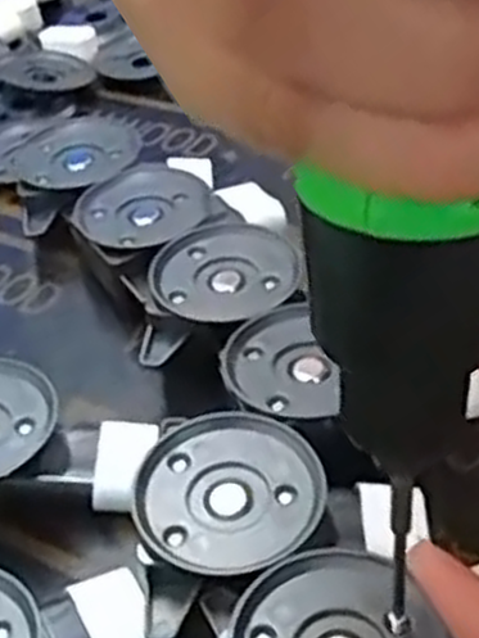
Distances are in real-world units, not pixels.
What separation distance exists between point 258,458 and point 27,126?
22.4 centimetres

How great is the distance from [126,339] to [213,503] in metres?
0.09

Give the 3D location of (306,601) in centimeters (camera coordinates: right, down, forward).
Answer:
(1.3, 5.7, 20.8)

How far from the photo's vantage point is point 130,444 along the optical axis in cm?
26.4

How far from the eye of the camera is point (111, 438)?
0.26 meters

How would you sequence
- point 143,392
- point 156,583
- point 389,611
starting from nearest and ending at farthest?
point 389,611, point 156,583, point 143,392

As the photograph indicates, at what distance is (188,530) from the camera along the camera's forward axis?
22.4 cm

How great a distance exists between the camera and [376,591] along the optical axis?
0.21 metres

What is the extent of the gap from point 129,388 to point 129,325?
0.03 m

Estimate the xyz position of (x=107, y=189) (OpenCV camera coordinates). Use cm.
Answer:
(-4.3, -4.2, 32.5)

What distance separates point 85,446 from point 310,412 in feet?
0.20

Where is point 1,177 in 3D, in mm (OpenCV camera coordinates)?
(-91, -54, 383)

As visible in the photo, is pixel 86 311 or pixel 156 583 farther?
pixel 86 311

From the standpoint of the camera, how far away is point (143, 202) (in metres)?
0.32

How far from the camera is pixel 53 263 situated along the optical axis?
344mm

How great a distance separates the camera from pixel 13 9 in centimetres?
47.3

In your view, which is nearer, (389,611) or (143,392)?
(389,611)

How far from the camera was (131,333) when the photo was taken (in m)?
0.31

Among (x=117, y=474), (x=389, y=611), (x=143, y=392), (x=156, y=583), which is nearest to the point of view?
(x=389, y=611)

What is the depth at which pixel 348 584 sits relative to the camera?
8.26 inches

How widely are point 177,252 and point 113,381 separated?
0.04 meters

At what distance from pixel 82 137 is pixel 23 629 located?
19.2 cm

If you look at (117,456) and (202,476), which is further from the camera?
(117,456)
